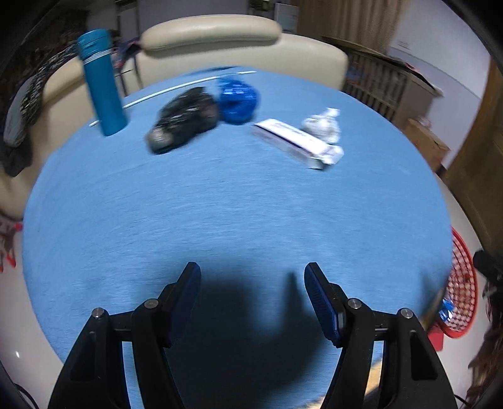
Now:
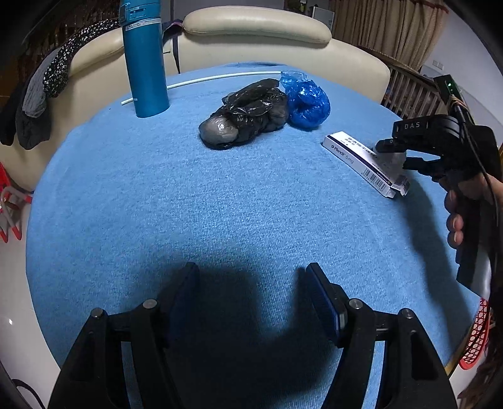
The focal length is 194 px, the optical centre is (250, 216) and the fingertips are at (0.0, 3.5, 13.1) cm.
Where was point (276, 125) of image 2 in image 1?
[208, 124]
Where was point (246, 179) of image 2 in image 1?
[178, 174]
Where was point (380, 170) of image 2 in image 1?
[303, 145]
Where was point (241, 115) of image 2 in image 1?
[172, 122]
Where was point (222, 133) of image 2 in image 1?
[157, 140]
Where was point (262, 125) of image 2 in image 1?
[194, 126]
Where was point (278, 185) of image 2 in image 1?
[203, 174]
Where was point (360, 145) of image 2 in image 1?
[288, 128]
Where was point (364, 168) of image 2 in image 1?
[286, 146]
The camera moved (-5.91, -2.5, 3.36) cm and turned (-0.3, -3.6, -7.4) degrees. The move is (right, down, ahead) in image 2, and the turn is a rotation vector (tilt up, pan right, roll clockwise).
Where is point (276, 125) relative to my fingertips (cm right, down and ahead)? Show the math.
Match in image 1: (208, 124)
Lens distortion: too large to triangulate
Depth by eye ≈ 22.6 cm
Right of the camera ≈ 3.3 cm
Down from the camera ≈ -11.6 cm
Offset = (right, down, depth) - fingertips = (3.3, -11.6, 22.6) - (0.0, 3.5, 13.1) = (3.3, -15.1, 9.5) cm
Would closing now pinch that exact spot? no
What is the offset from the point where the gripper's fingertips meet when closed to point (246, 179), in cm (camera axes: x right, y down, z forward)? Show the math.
Match in image 1: (178, 174)
Lens distortion: too large to triangulate
Depth by eye ≈ 17.8 cm
Right of the camera = (x - centre x) * depth / focal length = (246 - 250) * 17.8 / 194 = -0.4 cm
Down from the camera = (y - centre y) * depth / focal length = (179 - 216) * 17.8 / 194 = -3.4 cm
Offset = (right, down, depth) - fingertips = (-0.4, -3.4, 17.8) - (0.0, 3.5, 13.1) = (-0.4, -6.9, 4.7) cm
Would closing now pinch that exact spot? no
